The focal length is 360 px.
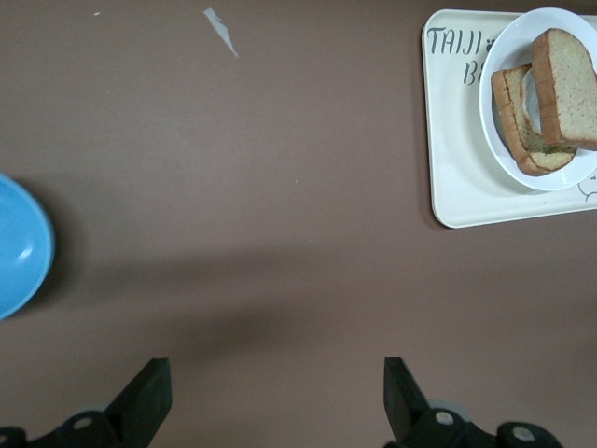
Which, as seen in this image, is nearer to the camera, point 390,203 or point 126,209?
point 126,209

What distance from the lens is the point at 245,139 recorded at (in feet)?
1.26

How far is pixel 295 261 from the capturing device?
16.04 inches

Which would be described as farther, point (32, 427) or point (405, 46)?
point (405, 46)

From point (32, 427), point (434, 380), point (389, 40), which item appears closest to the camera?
point (32, 427)

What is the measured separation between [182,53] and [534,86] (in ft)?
1.31

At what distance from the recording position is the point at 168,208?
368 millimetres

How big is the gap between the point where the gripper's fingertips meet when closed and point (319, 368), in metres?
0.28

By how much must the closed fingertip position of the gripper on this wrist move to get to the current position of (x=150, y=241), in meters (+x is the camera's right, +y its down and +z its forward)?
(-0.143, -0.049, 0.202)

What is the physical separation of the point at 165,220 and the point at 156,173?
0.160ft

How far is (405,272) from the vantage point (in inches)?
17.53

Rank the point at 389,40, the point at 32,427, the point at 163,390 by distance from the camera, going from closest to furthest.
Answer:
1. the point at 163,390
2. the point at 32,427
3. the point at 389,40

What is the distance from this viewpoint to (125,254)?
360 millimetres

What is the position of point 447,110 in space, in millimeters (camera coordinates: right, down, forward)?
(179, -144, 442)

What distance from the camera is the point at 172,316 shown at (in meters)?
0.38

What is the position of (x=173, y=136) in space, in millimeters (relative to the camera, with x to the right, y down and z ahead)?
(-130, -92, 365)

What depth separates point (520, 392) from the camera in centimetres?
50.5

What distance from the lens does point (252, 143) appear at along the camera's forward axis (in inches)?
15.19

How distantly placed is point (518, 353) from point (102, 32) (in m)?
0.63

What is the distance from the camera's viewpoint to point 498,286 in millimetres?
485

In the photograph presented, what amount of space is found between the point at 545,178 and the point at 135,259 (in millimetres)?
503

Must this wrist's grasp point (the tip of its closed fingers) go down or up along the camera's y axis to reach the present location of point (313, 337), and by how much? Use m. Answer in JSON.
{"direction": "down", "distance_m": 0.065}

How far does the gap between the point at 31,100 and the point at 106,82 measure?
6.7 centimetres

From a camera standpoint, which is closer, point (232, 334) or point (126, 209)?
point (126, 209)

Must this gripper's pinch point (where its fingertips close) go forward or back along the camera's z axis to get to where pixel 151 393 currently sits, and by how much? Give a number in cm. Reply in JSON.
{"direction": "back", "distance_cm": 3.3}

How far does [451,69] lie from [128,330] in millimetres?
474

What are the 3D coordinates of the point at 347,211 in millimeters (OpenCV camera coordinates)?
(53, -19, 420)
